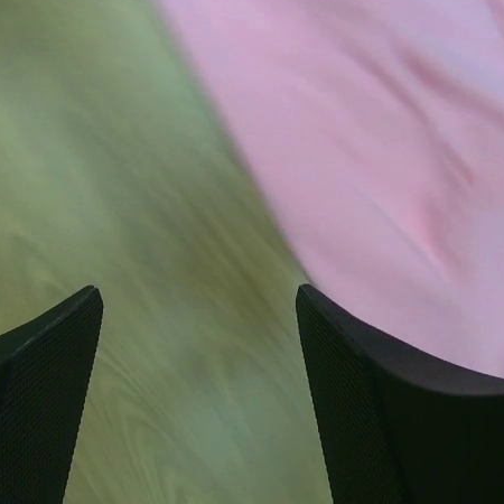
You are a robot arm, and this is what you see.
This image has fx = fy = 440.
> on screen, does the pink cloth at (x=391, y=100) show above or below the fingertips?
above
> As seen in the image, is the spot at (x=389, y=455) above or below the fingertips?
below
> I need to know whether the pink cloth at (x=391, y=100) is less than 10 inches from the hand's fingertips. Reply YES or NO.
YES
